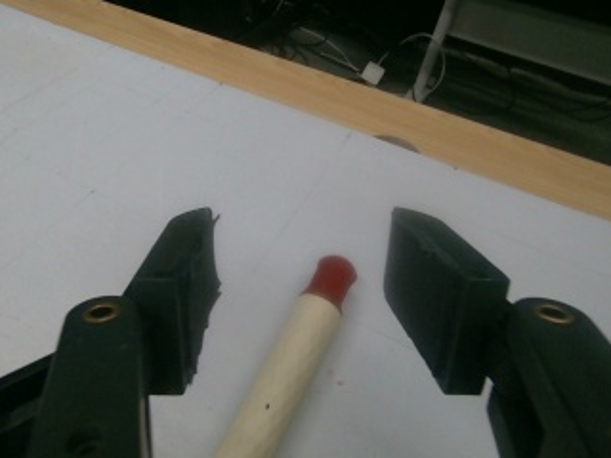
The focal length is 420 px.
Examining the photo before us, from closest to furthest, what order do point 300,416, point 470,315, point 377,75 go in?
point 470,315, point 300,416, point 377,75

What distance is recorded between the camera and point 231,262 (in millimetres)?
233

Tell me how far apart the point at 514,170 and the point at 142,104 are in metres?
0.30

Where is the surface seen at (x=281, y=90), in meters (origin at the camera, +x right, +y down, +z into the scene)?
(-0.023, -0.128, 0.382)

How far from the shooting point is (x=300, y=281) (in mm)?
231

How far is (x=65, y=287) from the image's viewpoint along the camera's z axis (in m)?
0.21

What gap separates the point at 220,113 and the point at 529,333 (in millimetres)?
294

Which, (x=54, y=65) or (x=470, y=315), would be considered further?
(x=54, y=65)

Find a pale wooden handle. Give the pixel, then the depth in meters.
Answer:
(285, 373), 0.175 meters

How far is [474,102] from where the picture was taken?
1.65m

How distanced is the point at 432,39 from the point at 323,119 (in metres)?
1.28

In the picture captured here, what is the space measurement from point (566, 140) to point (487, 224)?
1.54 meters

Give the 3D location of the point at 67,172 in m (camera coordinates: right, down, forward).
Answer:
(-0.159, -0.038, 0.263)

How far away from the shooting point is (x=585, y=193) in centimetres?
33.1

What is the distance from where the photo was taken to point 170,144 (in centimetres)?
29.3

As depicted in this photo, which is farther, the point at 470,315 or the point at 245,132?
the point at 245,132

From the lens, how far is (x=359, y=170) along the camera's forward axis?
0.963 feet

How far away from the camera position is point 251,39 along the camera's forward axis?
161.1cm
